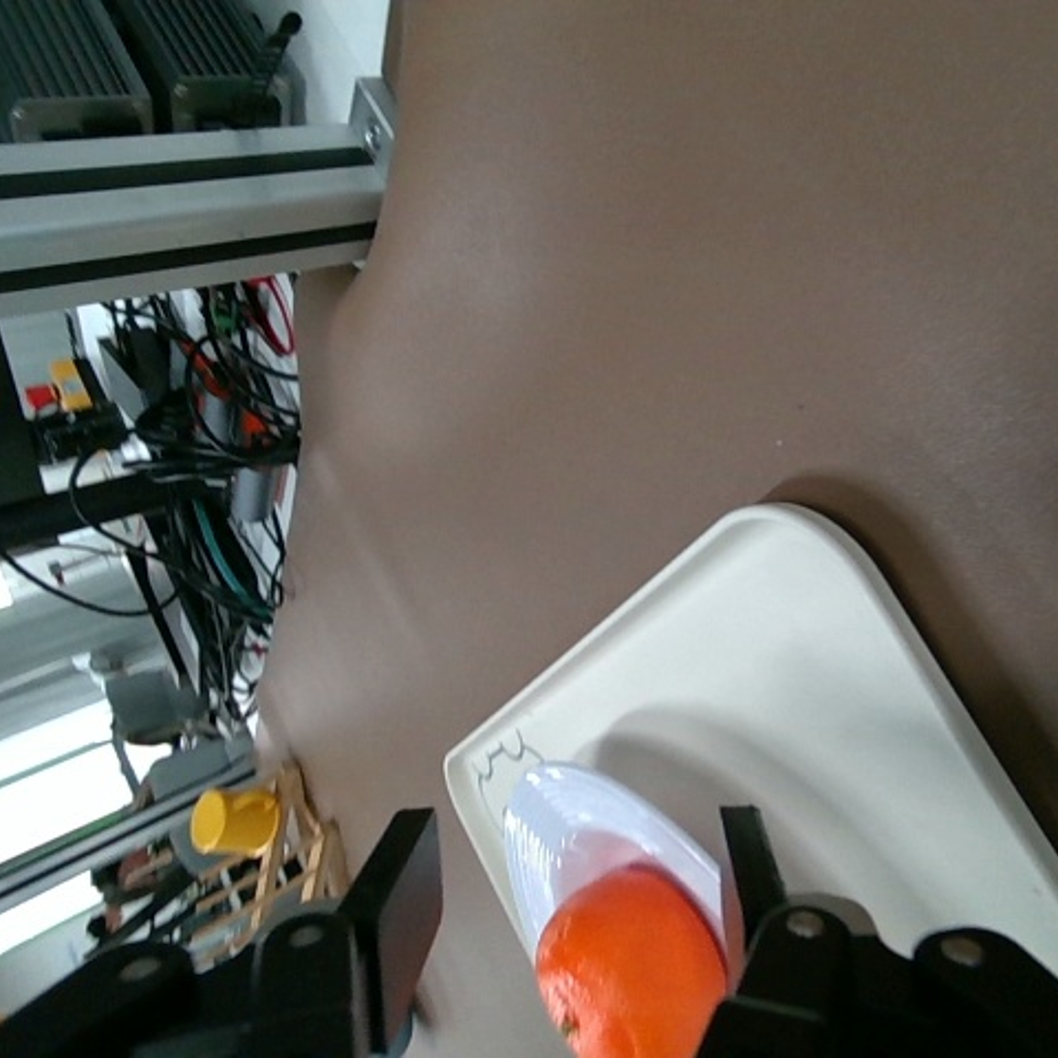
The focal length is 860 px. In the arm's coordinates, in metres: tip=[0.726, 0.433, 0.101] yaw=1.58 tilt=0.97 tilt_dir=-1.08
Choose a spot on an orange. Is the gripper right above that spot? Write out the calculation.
Orange: at (631, 970)
Spot straight below the gripper: (887, 651)
Gap right in the picture ≈ -0.055 m
Gap up in the picture ≈ -0.158 m
Picture right, in the arm's axes = (cos(yaw), sin(yaw)) = (cos(1.58), sin(1.58)) = (-0.009, 1.000)
Picture up, in the arm's axes = (-sin(yaw), cos(yaw)) = (-1.000, -0.009)
Move = gap right * picture right + gap up * picture up = -0.055 * (-0.009, 1.000) + (-0.158) * (-1.000, -0.009) = (0.158, -0.054) m
Goal = tip + move = (0.726, 0.433) + (0.158, -0.054) = (0.884, 0.379) m
Length of the move = sqrt(0.158^2 + (-0.054)^2) = 0.167 m
Lined up (within 0.02 m)? 0.167 >= 0.02, so no
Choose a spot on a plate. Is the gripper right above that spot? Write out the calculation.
Plate: at (576, 825)
Spot straight below the gripper: (887, 651)
Gap right in the picture ≈ -0.130 m
Gap up in the picture ≈ -0.167 m
Picture right, in the arm's axes = (cos(yaw), sin(yaw)) = (cos(1.58), sin(1.58)) = (-0.009, 1.000)
Picture up, in the arm's axes = (-sin(yaw), cos(yaw)) = (-1.000, -0.009)
Move = gap right * picture right + gap up * picture up = -0.130 * (-0.009, 1.000) + (-0.167) * (-1.000, -0.009) = (0.168, -0.128) m
Goal = tip + move = (0.726, 0.433) + (0.168, -0.128) = (0.894, 0.305) m
Length of the move = sqrt(0.168^2 + (-0.128)^2) = 0.211 m
Lined up (within 0.02 m)? 0.211 >= 0.02, so no
